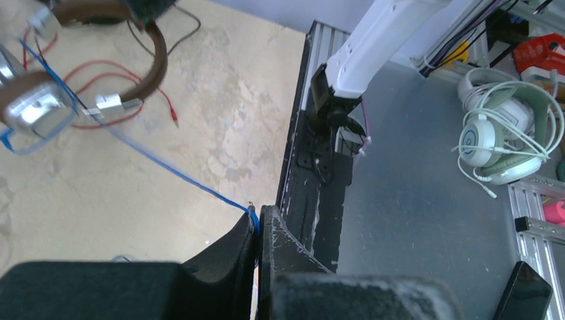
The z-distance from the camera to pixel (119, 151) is 50.1 cm.
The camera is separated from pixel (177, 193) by 49.8 cm.
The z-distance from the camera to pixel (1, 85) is 30.7 cm.
